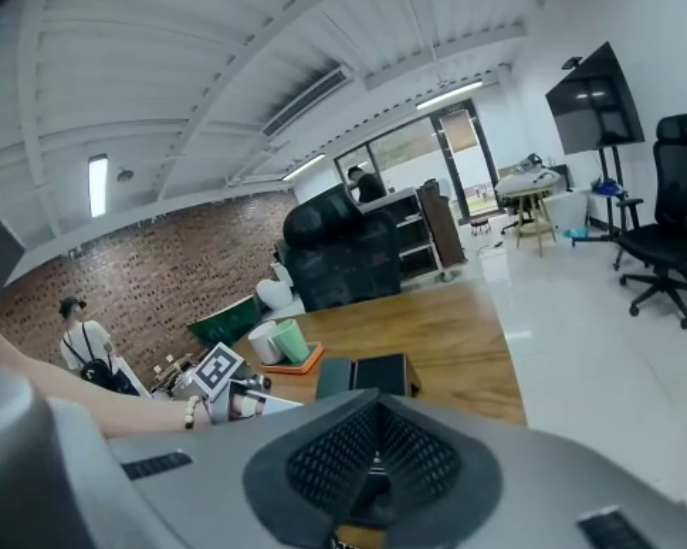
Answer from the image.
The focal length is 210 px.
<question>distance camera the telephone located at (x=362, y=376)
(Unit: m)</question>
<answer>0.25 m</answer>
<question>distance camera point (x=500, y=210)
(Unit: m)</question>
<answer>3.47 m</answer>
<question>Tell me the distance between the telephone located at (x=362, y=376) and point (x=486, y=268). (Unit: m)</question>
<answer>2.23 m</answer>
<question>Next, the distance between point (x=355, y=114) and point (x=195, y=199). (Unit: m)</question>
<answer>3.24 m</answer>
<question>Point (x=195, y=199) vs point (x=332, y=98): is the first one nearer the camera? (Y/N)</question>
<answer>N</answer>
<question>Say whether point (x=344, y=365) is located less than 0.54 m from the camera that shot this. (Y/N)</question>
<answer>Y</answer>
